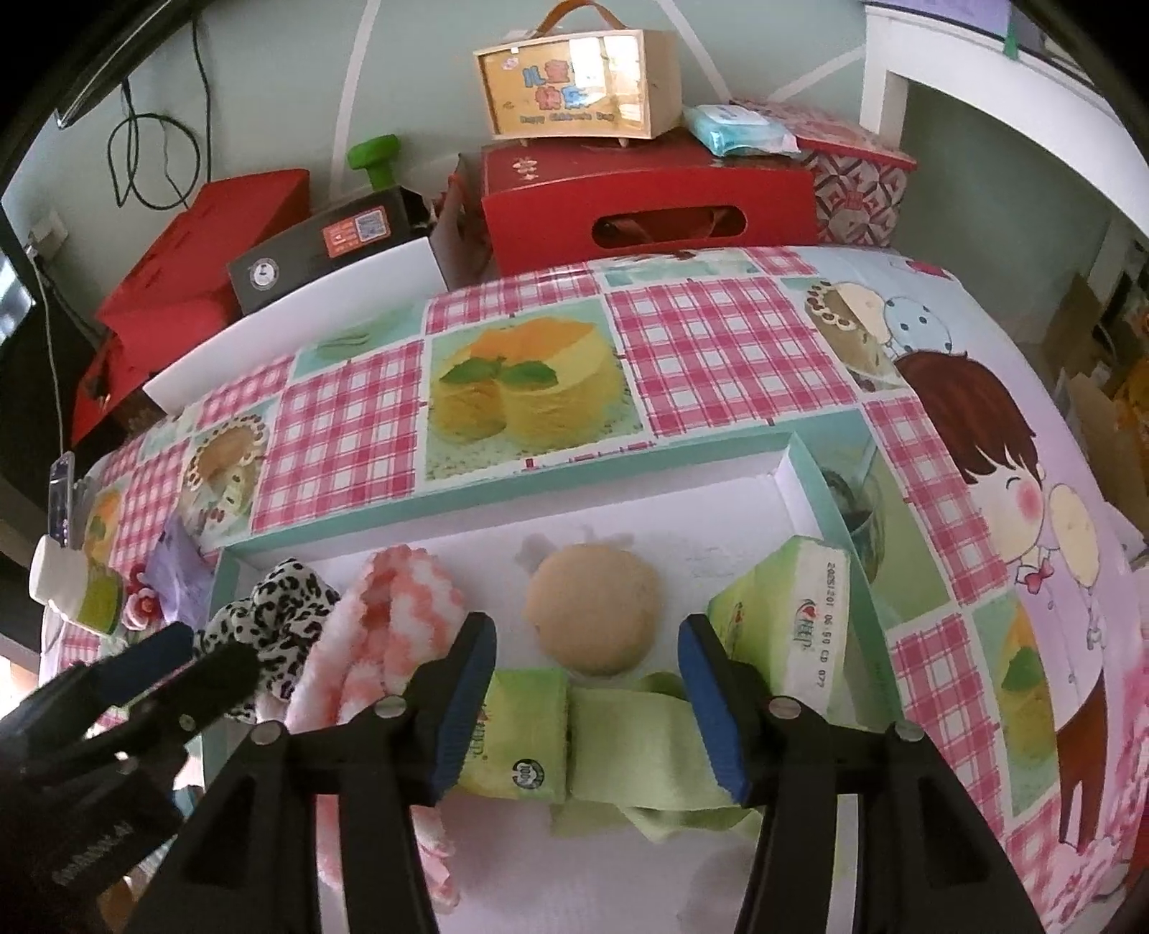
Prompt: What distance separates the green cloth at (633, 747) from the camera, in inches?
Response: 4.6 inches

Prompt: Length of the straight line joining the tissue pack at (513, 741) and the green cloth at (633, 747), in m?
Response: 0.039 meters

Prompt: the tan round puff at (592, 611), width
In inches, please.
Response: 2.1 inches

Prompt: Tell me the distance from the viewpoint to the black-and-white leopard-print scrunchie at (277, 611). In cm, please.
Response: 14.3 centimeters

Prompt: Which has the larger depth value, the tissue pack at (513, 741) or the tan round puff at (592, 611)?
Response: the tan round puff

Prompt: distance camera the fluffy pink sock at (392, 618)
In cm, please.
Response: 14.8 centimeters

